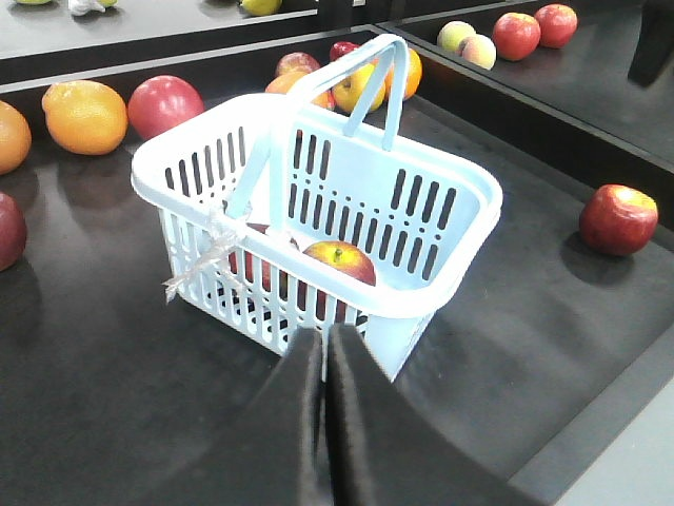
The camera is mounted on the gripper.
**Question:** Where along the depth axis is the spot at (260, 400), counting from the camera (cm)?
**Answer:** 8.4

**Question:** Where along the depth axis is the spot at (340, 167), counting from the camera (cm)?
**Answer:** 51.4

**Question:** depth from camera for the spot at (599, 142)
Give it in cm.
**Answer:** 70.3

